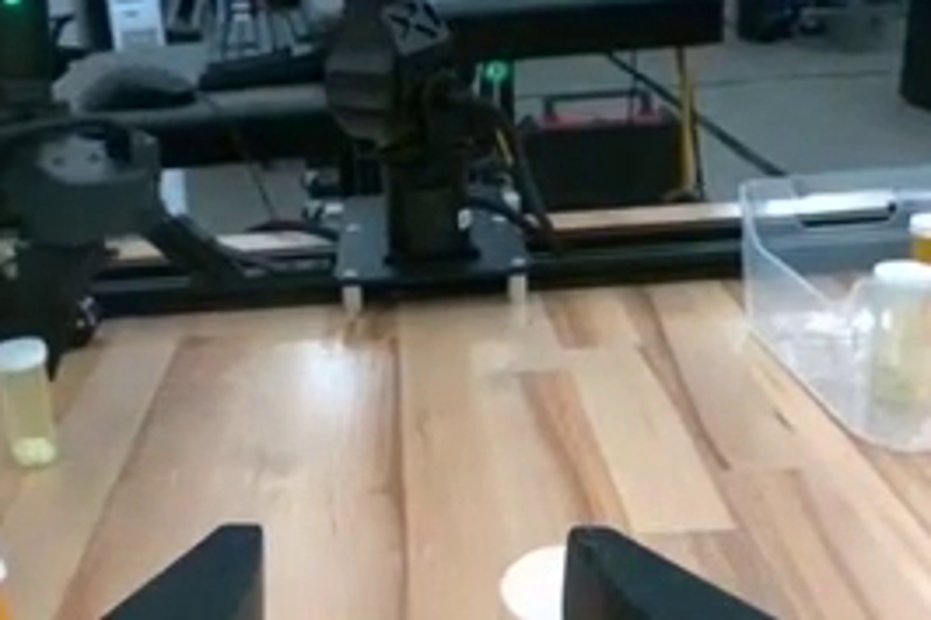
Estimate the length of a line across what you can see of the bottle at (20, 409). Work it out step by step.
Physical size ≈ 6.3 cm
Edges: (14, 342), (27, 467)
Size in pixels = sqrt((27 - 14)^2 + (467 - 342)^2) = 126 px
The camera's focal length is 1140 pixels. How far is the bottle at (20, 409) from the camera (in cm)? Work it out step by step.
Distance = focal length * physical size / size in pixels = 1140 * 6.3 / 126 = 57.0 cm
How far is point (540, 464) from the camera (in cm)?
51.9
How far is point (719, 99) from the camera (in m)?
4.36
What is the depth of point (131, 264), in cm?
79.6
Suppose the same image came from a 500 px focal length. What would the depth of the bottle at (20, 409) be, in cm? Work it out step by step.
Distance = focal length * physical size / size in pixels = 500 * 6.3 / 126 = 25.0 cm
